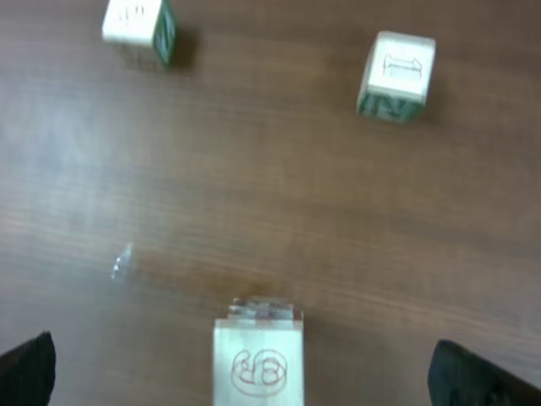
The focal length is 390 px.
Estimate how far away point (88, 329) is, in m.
0.225
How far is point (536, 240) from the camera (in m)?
0.207
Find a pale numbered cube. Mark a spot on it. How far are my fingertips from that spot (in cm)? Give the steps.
Where the fingertips would meet: pixel (241, 358), depth ≈ 9.5 cm
Pale numbered cube: pixel (258, 344), depth ≈ 12.7 cm
Ahead = object depth - fingertip depth = 12.7 - 9.5 = 3.2 cm
Right of the fingertips ≈ 0.6 cm
Down from the fingertips ≈ 0.7 cm
Straight-line distance = √(ahead² + right² + down²) = √(3.2² + 0.6² + 0.7²) = 3.3 cm
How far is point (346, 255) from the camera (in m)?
0.216
